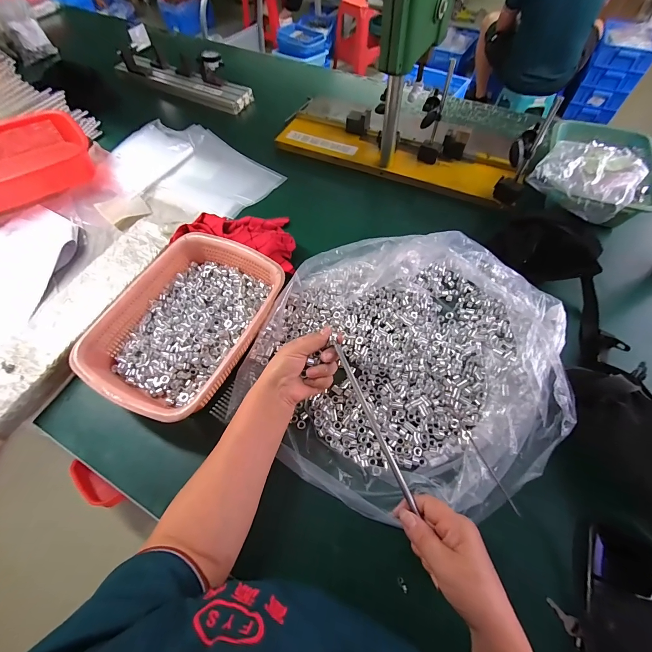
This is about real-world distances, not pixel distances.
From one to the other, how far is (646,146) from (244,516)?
0.999 m

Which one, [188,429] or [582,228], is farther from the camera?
[582,228]

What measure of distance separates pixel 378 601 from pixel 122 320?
0.523 metres

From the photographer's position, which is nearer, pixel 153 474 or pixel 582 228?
pixel 153 474

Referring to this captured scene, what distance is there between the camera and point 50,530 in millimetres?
1165

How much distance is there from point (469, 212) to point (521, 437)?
1.703 feet

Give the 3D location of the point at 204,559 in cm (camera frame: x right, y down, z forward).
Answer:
(-13.0, 25.0, 33.3)

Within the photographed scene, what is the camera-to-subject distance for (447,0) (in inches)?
20.49

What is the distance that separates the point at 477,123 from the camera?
83.4cm

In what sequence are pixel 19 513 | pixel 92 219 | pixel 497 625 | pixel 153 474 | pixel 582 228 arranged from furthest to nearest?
pixel 19 513
pixel 92 219
pixel 582 228
pixel 153 474
pixel 497 625

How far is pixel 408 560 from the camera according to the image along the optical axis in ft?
1.219

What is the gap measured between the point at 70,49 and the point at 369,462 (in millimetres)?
1919

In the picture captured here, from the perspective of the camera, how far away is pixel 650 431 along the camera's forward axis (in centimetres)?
37.4

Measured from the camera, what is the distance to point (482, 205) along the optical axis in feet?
2.256

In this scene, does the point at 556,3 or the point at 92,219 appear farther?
the point at 556,3

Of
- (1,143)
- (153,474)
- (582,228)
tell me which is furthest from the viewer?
(1,143)

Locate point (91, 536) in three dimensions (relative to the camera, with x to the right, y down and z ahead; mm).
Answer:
(-926, 830, 1226)

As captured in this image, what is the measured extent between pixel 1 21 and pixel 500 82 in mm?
2247

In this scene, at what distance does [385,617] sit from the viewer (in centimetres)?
35.2

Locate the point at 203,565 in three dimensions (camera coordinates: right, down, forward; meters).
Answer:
(-0.130, 0.254, 0.330)

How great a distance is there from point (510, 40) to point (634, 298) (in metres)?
1.809

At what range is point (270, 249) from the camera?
0.576 meters

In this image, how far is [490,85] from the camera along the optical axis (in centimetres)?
184.7
